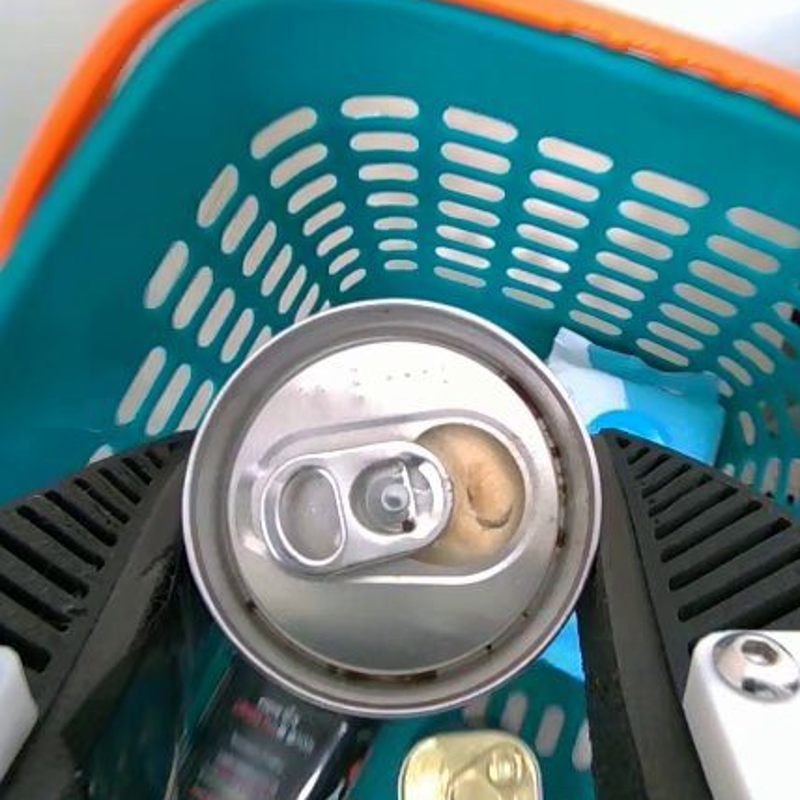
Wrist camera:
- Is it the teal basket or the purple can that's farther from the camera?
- The teal basket.
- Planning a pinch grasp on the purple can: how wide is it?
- 57 mm.
